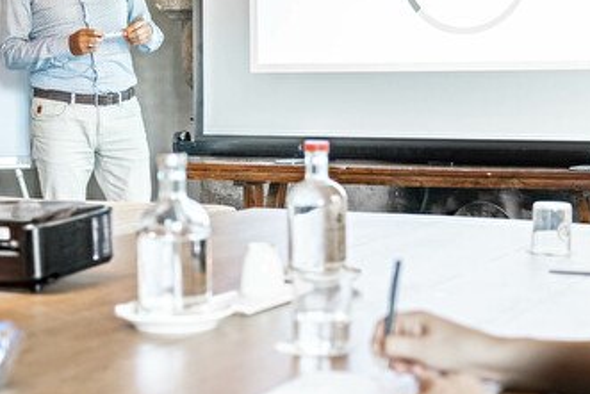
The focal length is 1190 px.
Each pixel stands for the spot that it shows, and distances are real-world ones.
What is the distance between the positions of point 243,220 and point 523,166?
5.31 ft

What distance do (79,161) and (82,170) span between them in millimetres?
55

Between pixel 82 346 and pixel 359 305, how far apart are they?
0.37 meters

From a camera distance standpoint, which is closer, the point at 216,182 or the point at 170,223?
the point at 170,223

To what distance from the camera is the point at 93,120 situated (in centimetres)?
505

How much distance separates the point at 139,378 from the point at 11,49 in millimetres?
4095

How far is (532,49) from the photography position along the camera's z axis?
3825mm

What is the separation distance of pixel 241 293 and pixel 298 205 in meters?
0.16

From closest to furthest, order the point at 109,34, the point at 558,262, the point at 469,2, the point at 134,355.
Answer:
the point at 134,355, the point at 558,262, the point at 469,2, the point at 109,34

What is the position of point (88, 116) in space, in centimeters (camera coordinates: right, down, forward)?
(-86, -34, 504)

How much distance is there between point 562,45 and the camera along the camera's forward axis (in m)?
3.78

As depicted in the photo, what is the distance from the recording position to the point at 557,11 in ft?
12.4

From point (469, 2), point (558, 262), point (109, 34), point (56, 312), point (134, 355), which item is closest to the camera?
point (134, 355)

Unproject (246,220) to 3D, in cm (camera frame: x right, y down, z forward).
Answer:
(-10, 5, 242)

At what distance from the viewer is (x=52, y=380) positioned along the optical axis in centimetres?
120

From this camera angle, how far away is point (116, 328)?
1431 mm

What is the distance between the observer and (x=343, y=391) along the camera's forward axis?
112 centimetres

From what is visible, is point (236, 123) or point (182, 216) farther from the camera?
point (236, 123)

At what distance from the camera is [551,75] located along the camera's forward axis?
3.81 m

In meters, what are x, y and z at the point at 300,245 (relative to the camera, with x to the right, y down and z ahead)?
(0.01, 0.07, 1.75)

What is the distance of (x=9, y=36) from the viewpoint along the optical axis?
5.10m

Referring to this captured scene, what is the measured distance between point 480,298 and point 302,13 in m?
2.66

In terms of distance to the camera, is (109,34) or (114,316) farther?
(109,34)
